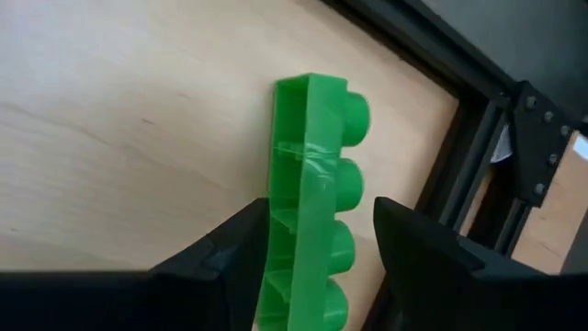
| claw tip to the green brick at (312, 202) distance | 7 mm. |
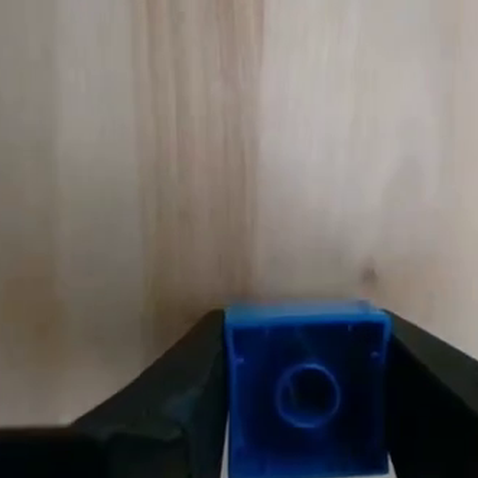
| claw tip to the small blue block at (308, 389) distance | 24 mm. |
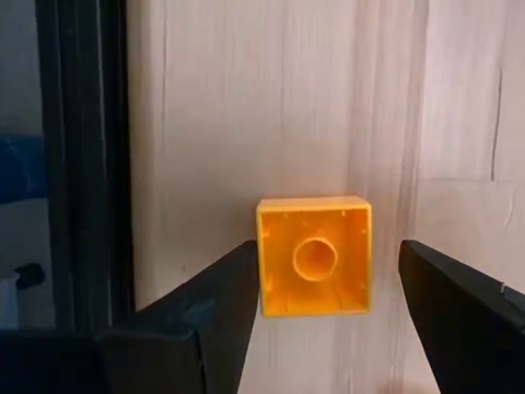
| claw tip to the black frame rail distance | 88 mm. |
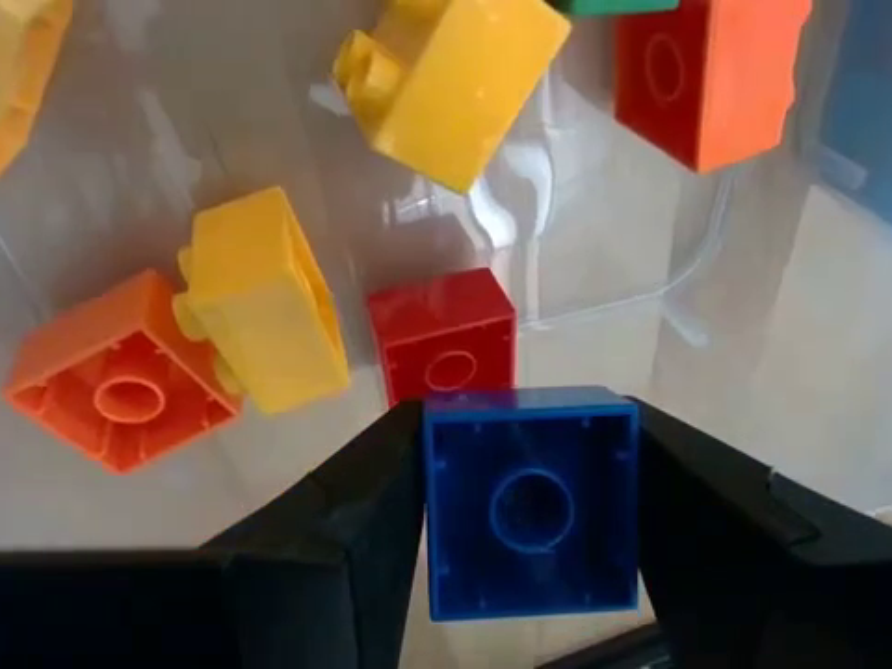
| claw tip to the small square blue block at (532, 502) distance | 18 mm. |
